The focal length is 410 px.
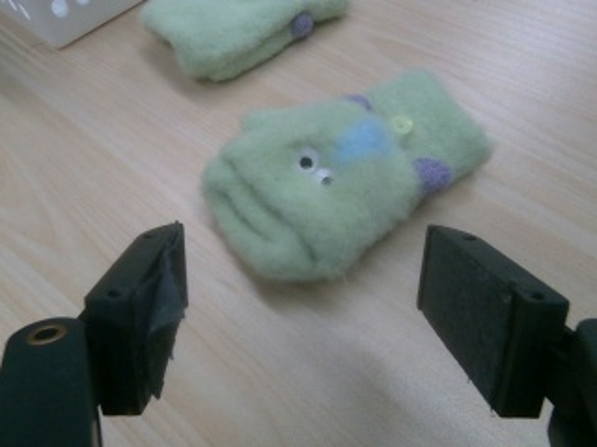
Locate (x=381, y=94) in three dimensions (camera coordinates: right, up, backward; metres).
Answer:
(0.037, 0.059, -0.186)

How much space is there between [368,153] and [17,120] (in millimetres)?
183

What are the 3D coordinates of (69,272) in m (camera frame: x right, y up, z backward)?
(-0.092, -0.020, -0.157)

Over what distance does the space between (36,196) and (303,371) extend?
14.2cm

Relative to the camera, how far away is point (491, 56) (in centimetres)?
22.1

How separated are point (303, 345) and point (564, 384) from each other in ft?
0.282

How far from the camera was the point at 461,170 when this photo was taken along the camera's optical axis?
0.561 feet

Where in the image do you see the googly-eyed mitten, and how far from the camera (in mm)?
(344,183), 148 mm

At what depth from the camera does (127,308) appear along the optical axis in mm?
64

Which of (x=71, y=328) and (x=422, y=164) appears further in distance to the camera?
(x=422, y=164)

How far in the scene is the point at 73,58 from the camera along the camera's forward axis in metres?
0.226

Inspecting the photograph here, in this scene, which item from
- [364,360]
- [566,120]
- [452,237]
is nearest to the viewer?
[452,237]

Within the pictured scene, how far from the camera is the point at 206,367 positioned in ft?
0.453

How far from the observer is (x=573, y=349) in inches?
2.64

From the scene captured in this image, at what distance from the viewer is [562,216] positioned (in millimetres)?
170

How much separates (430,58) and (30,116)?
0.701 feet

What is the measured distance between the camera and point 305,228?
14.0 centimetres

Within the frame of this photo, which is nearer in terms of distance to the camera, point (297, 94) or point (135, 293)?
point (135, 293)
